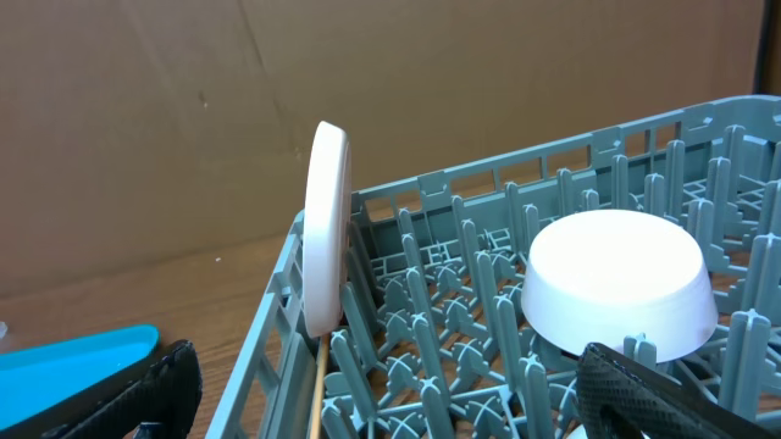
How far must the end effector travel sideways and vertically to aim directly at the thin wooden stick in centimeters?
5.2 cm left, 17.4 cm down
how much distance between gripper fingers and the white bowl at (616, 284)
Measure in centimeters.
18.6 cm
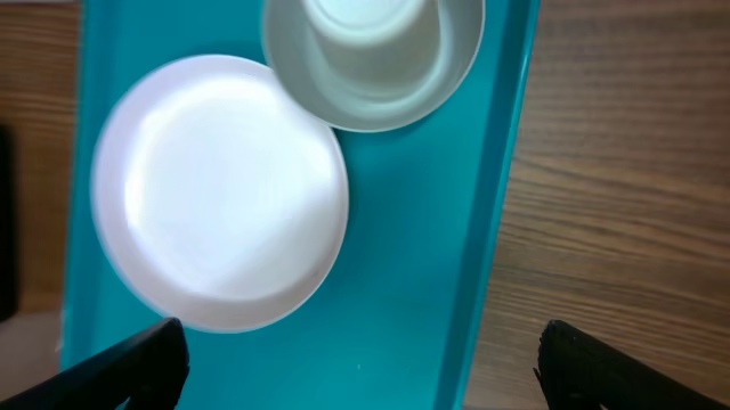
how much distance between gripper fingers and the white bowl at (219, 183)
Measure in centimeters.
21.2 cm
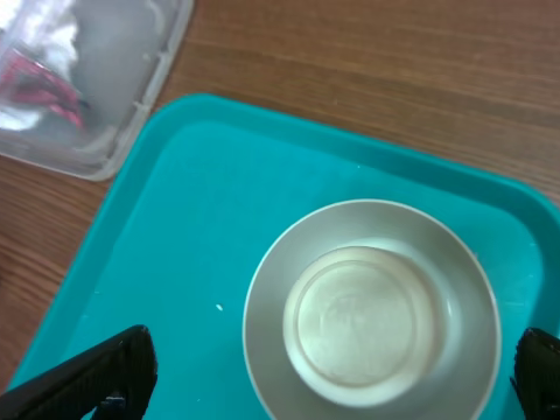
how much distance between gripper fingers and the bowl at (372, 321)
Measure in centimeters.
12.3 cm
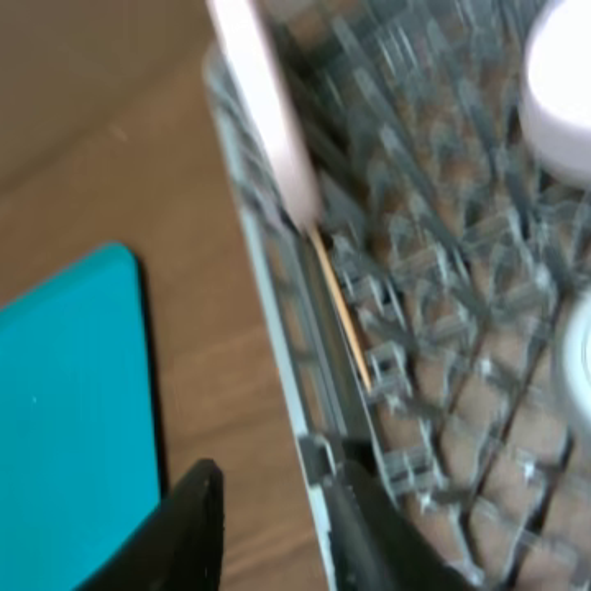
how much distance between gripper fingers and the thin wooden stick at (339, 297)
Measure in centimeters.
31.8 cm
